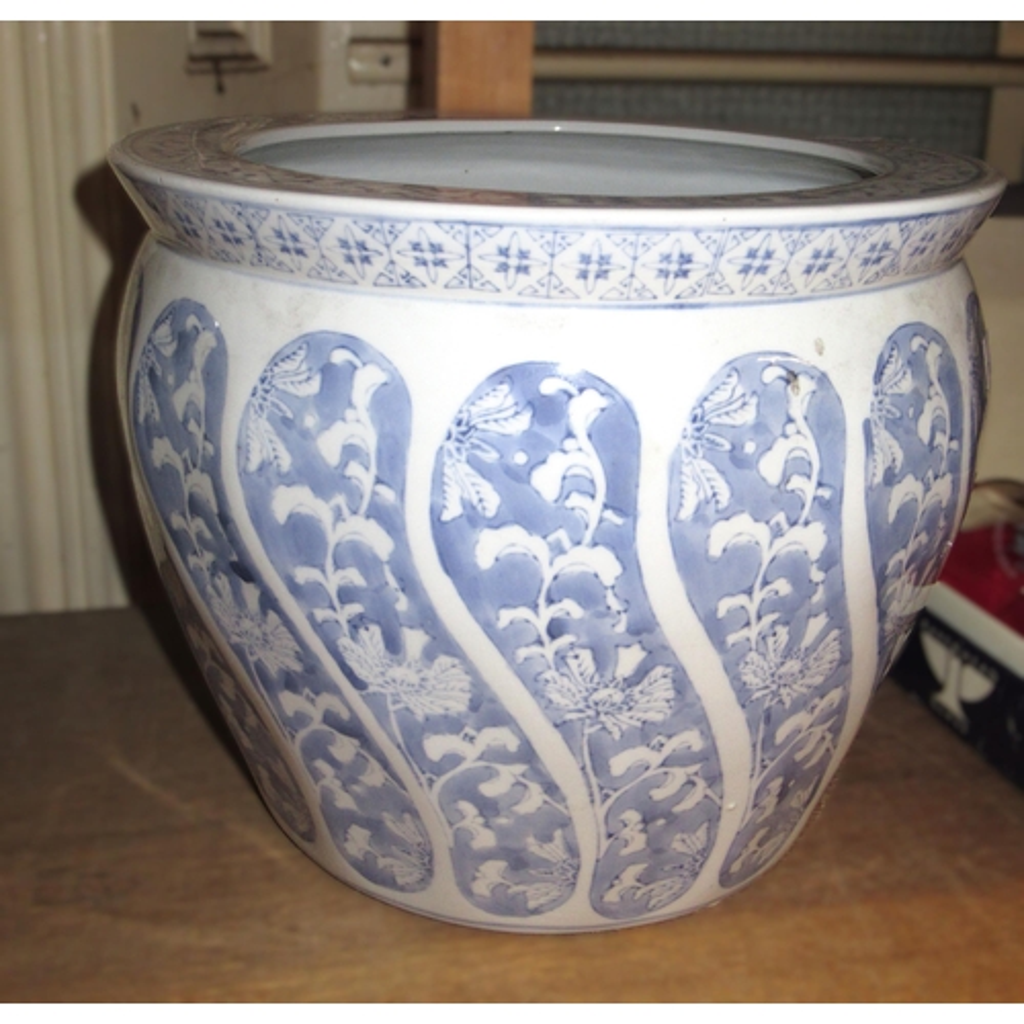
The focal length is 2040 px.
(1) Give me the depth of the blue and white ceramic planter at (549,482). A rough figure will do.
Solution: 78 cm
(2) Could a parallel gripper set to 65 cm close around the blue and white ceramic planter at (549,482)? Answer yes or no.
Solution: Yes
